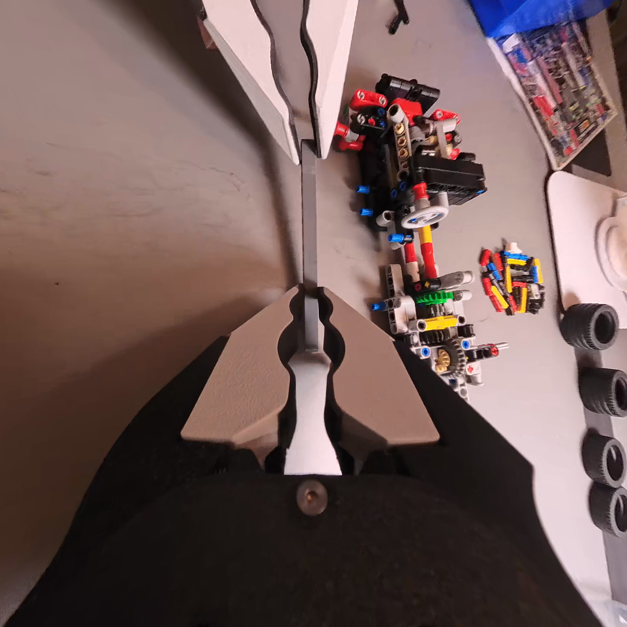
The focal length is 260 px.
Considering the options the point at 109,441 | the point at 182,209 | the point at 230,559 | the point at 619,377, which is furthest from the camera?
the point at 619,377

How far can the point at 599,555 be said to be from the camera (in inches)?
9.50

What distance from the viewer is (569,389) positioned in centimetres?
25.1

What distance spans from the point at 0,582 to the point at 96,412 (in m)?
0.067

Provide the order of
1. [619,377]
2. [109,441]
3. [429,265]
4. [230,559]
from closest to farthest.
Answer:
[230,559] → [109,441] → [429,265] → [619,377]

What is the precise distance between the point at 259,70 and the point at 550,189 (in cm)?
30.8

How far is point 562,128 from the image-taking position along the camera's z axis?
297 millimetres

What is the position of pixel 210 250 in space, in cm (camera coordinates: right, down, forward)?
(-5.7, -3.5, 14.6)

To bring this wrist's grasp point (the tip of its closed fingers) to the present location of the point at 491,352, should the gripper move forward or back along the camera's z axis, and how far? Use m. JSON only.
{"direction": "forward", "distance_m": 0.026}

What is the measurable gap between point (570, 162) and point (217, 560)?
1.478ft

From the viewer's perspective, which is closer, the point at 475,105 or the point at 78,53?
the point at 78,53

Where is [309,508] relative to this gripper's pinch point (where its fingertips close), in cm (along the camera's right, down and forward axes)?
(-0.1, 5.3, -10.0)

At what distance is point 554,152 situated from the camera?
0.283 metres

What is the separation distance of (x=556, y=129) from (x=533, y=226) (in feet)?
0.441

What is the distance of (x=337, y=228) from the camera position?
17.7cm

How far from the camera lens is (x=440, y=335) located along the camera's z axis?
0.168 m

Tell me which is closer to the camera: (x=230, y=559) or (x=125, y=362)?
(x=230, y=559)

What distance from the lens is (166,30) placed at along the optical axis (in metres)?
0.149

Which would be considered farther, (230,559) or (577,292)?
(577,292)

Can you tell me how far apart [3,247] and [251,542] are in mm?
157

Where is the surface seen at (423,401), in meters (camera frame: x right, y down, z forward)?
(0.031, 0.024, 0.073)

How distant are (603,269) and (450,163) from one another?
276 millimetres

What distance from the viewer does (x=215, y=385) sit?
7.7cm

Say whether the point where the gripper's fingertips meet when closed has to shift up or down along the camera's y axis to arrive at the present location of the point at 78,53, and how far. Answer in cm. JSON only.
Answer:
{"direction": "up", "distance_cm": 11.6}

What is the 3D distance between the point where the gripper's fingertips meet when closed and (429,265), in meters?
0.078

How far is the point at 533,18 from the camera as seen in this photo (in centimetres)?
26.4

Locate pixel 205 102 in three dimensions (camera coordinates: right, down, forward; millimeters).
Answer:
(-63, -123, 153)
